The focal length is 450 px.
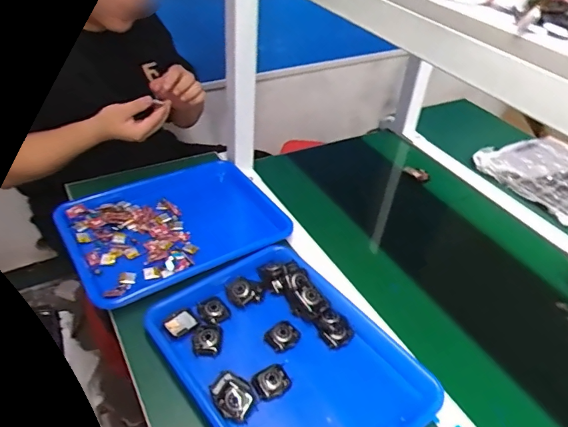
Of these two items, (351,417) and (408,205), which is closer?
(351,417)

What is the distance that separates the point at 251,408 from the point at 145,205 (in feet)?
1.415

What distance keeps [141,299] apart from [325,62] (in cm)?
126.8

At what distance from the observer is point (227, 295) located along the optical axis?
0.668m

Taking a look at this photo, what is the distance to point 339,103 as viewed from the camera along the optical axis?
166.6 cm

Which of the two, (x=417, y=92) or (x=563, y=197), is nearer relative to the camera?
(x=563, y=197)

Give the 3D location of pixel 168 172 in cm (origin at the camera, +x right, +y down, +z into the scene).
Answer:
(-21.9, -7.7, 85.6)

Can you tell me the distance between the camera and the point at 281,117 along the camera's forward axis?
5.230 ft

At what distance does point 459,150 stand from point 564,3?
3.273 ft

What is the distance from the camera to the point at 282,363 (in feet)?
1.927

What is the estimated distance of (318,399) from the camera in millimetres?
555

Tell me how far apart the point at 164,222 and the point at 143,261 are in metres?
0.092

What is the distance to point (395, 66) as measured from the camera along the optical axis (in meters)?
1.676

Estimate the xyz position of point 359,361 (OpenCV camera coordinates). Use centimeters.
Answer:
(9.8, 19.5, 59.4)

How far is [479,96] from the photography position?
224.3 cm

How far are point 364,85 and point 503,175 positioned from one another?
83.7 centimetres

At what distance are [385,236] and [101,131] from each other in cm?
78.3

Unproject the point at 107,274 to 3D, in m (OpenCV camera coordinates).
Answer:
(-0.262, 0.091, 0.672)

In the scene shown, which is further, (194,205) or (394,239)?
(394,239)

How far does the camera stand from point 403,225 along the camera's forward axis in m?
1.219

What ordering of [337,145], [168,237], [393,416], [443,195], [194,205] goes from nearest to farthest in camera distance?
[393,416] < [168,237] < [194,205] < [443,195] < [337,145]

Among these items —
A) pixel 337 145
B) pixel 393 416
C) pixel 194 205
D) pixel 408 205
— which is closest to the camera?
pixel 393 416

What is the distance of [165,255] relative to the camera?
0.701 meters
